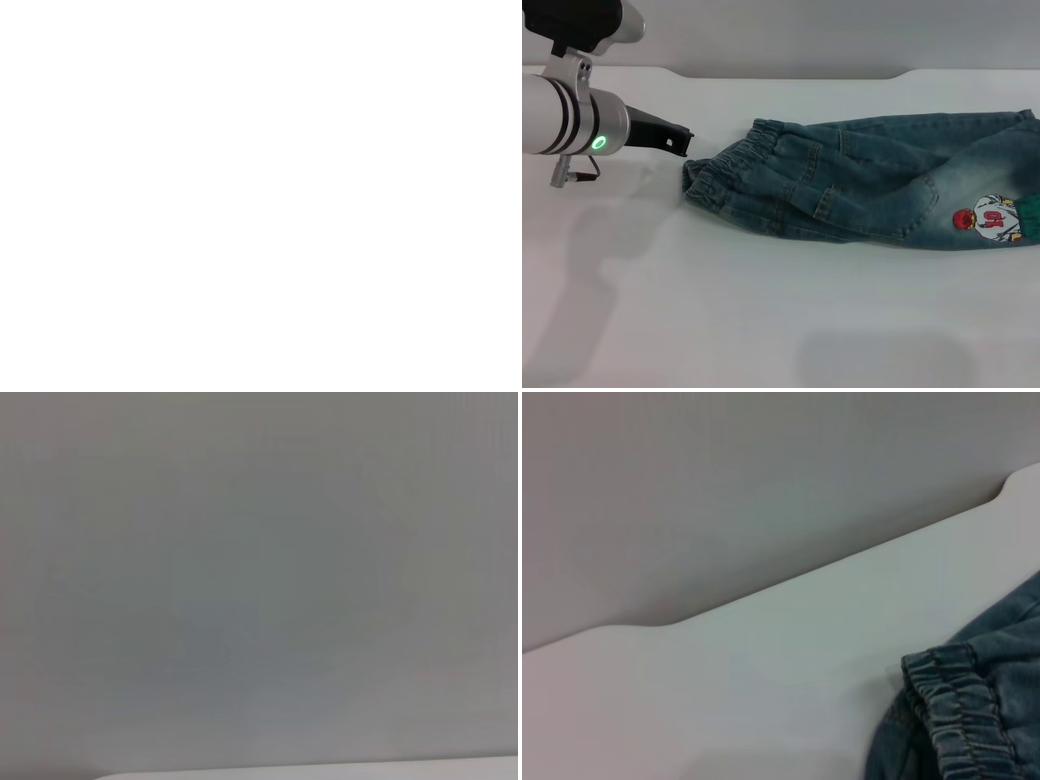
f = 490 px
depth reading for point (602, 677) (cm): 33.8
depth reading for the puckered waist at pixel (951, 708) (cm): 26.7
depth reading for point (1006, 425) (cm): 43.3
